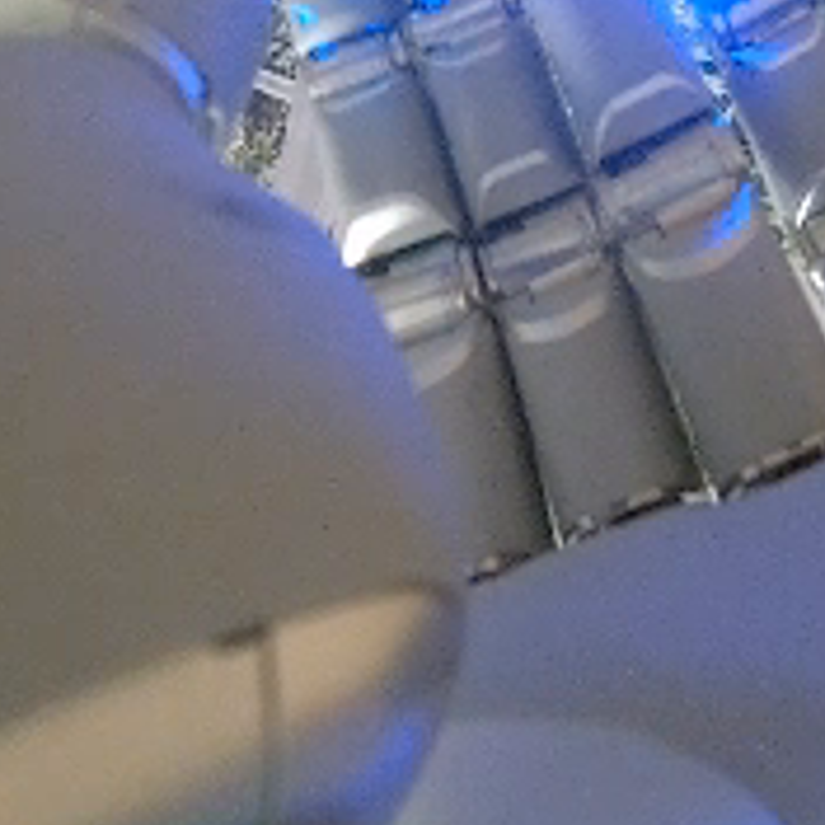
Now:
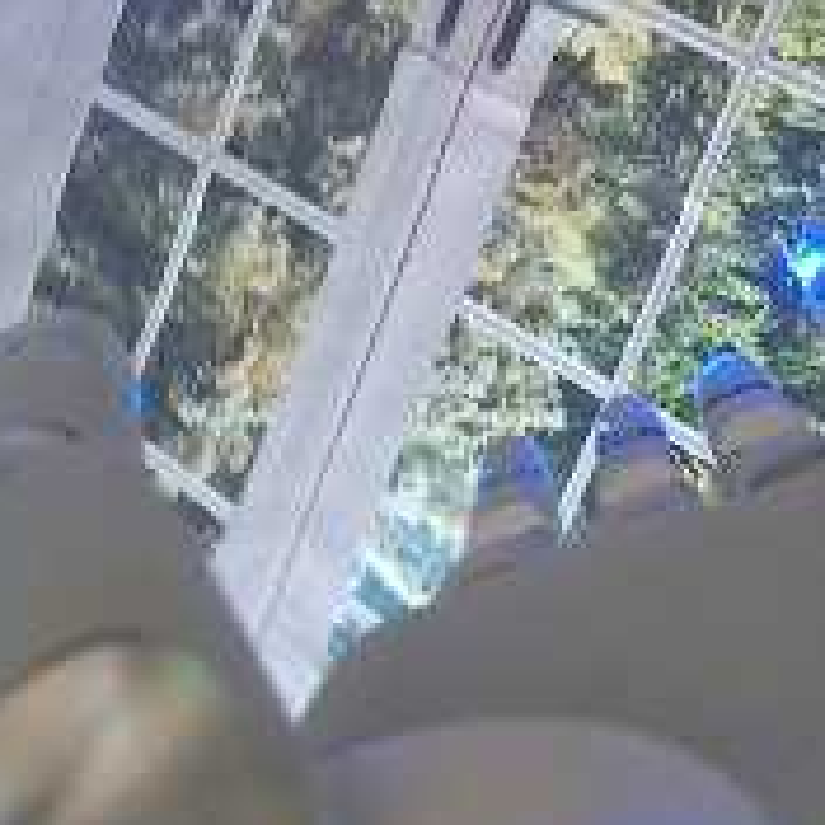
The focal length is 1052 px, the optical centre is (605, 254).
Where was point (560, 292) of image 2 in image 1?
hidden
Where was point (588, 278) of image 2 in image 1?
hidden
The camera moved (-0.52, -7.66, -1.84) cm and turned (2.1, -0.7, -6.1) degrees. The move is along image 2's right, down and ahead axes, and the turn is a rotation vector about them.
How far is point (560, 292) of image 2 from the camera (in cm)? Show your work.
Same point in image 1: hidden, so can't triangulate
Depth by eye ≈ 63.1 cm
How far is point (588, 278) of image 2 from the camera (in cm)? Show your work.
Same point in image 1: hidden, so can't triangulate
Depth by eye ≈ 62.4 cm
